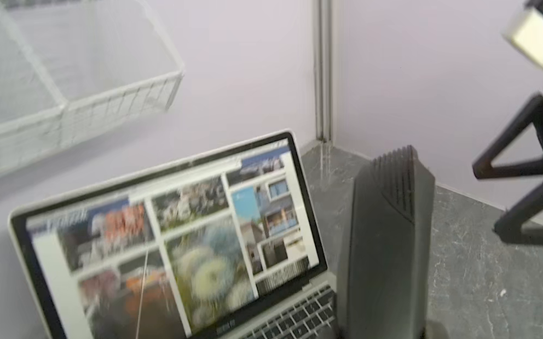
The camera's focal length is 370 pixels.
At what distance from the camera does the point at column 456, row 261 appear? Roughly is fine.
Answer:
55 centimeters
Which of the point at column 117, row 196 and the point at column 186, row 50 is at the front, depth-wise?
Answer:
The point at column 117, row 196
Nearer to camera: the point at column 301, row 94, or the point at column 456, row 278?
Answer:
The point at column 456, row 278
